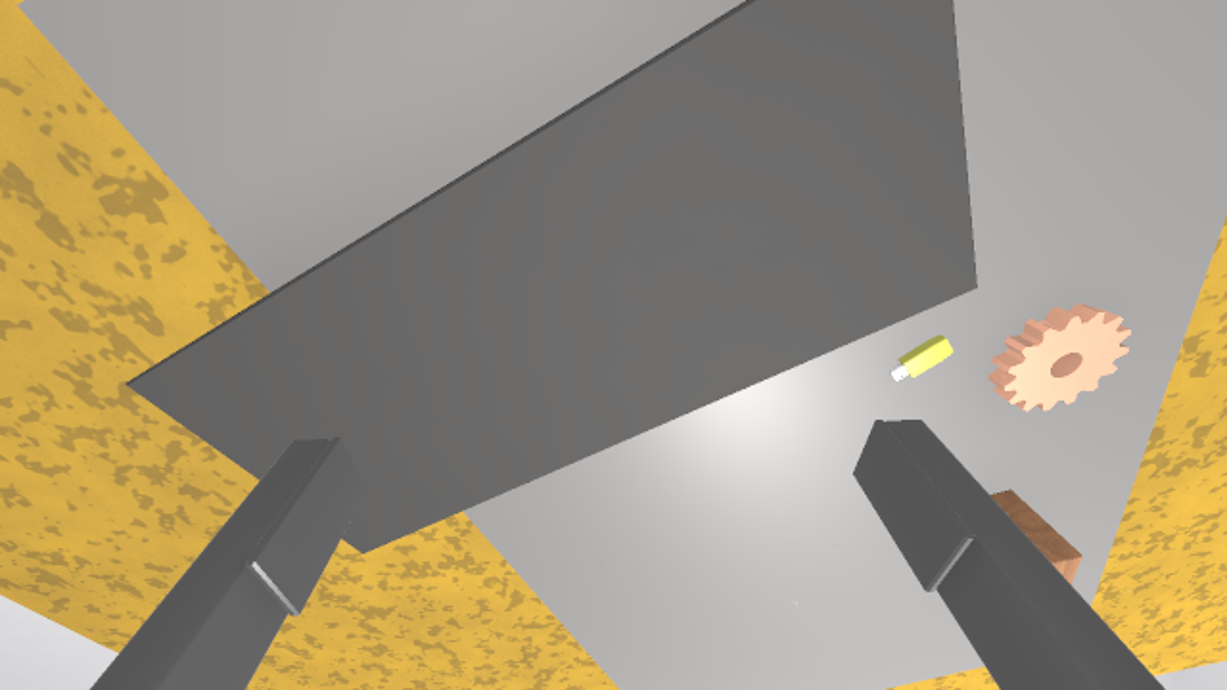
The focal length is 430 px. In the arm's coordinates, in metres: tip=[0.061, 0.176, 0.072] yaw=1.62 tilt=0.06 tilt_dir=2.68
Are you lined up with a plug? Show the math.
Plug: at (923, 357)
Spot straight below the gripper: (602, 341)
Error right in the picture ≈ 0.162 m
Error up in the picture ≈ -0.051 m
Picture right, in the arm's axes = (cos(yaw), sin(yaw)) = (cos(1.62), sin(1.62)) = (-0.049, 0.999)
Picture up, in the arm's axes = (-sin(yaw), cos(yaw)) = (-0.999, -0.049)
Move = error right × picture right + error up × picture up = 0.162 × (-0.049, 0.999) + (-0.051) × (-0.999, -0.049) = (0.043, 0.164) m
New position = tip + move = (0.061, 0.176) + (0.043, 0.164) = (0.104, 0.340) m
Distance to move = √(0.043² + 0.164²) = 0.170 m
Lined up (within 0.02 m)? 0.170 ≥ 0.02, so no
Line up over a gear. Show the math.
Gear: at (1049, 342)
Spot straight below the gripper: (602, 341)
Error right in the picture ≈ 0.218 m
Error up in the picture ≈ -0.043 m
Picture right, in the arm's axes = (cos(yaw), sin(yaw)) = (cos(1.62), sin(1.62)) = (-0.049, 0.999)
Picture up, in the arm's axes = (-sin(yaw), cos(yaw)) = (-0.999, -0.049)
Move = error right × picture right + error up × picture up = 0.218 × (-0.049, 0.999) + (-0.043) × (-0.999, -0.049) = (0.032, 0.220) m
New position = tip + move = (0.061, 0.176) + (0.032, 0.220) = (0.093, 0.396) m
Distance to move = √(0.032² + 0.220²) = 0.222 m
Lined up before the move (within 0.02 m)? 0.222 ≥ 0.02, so no
